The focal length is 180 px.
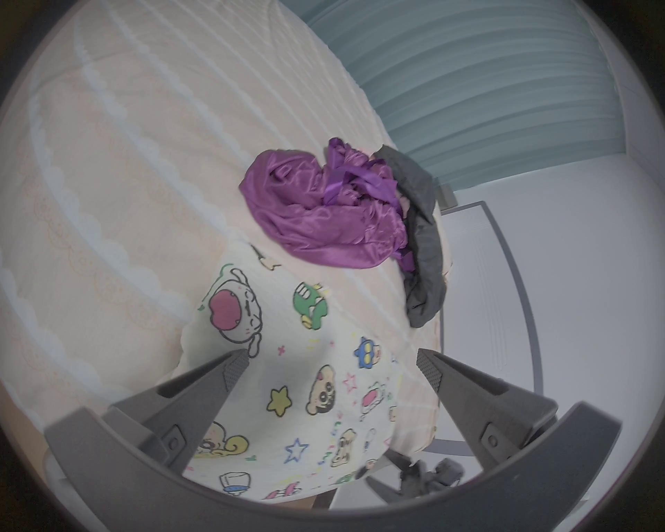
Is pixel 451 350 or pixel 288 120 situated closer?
pixel 288 120

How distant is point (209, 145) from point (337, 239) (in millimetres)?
182

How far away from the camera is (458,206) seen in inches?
47.37

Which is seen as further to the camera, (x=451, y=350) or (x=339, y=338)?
(x=451, y=350)

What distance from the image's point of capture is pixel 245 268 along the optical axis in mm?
141

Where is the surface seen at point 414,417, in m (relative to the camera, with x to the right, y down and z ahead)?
(0.239, 0.436, 0.393)

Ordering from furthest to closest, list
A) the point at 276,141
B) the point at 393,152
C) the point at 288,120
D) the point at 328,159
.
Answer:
the point at 393,152, the point at 328,159, the point at 288,120, the point at 276,141

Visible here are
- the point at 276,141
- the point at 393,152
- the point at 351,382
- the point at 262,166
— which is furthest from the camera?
the point at 393,152

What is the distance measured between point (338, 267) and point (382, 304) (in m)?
0.146

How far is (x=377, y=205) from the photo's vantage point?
0.985 feet

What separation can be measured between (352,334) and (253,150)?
245 millimetres

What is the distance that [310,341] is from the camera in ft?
0.509

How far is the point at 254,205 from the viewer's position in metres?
0.160

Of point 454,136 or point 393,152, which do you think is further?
point 454,136

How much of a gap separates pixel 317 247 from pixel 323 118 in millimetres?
318

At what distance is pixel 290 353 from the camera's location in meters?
0.136

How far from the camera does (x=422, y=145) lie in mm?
1137

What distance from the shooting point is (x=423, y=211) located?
1.173 feet

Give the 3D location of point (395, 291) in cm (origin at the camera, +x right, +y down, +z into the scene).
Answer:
(14.9, 5.9, 40.7)

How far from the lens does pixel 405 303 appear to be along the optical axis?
0.445m

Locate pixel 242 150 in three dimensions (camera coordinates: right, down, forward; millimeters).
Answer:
(-98, -126, 162)

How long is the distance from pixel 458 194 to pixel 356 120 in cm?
129.7

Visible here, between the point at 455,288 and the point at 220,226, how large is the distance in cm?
104.1
